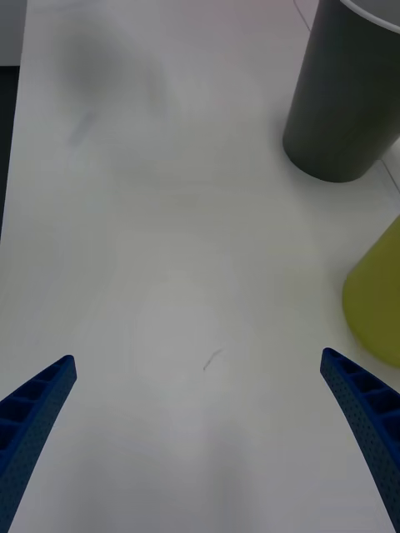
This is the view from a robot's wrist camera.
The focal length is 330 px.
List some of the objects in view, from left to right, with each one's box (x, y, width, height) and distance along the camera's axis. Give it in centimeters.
- dark gray cup: [283, 0, 117, 182]; 41.4 cm
- yellow cup: [342, 217, 58, 149]; 36.5 cm

